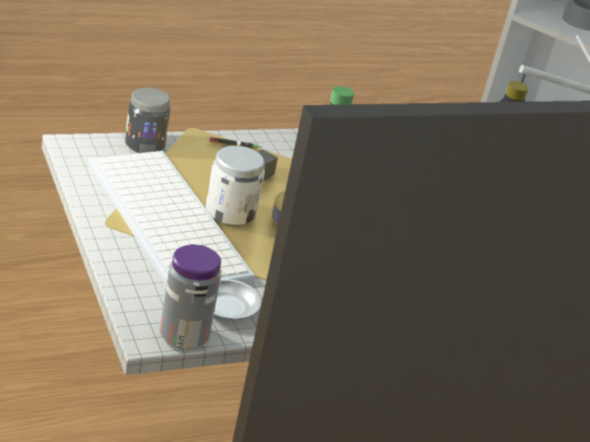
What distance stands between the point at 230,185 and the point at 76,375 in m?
1.109

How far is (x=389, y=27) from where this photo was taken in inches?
188.79

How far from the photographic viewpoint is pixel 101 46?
4124 mm

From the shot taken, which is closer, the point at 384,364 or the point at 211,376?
the point at 384,364

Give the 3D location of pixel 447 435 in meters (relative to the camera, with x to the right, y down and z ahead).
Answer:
(0.156, 0.219, 1.139)

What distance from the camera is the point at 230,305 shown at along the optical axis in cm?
156.9

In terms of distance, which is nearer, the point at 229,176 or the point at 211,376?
the point at 229,176

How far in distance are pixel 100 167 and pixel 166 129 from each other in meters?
0.142

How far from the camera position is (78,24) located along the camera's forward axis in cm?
424.7

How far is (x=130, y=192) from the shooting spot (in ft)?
5.723

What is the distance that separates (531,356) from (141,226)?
2.413 ft

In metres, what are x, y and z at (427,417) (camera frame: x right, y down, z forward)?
(0.132, 0.196, 1.110)

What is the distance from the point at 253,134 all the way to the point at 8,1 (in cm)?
261.5

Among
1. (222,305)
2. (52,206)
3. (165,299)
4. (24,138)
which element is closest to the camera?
(165,299)

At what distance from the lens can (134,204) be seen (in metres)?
1.713

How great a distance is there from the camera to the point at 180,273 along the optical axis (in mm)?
1415

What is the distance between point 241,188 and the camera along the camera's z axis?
1.698m
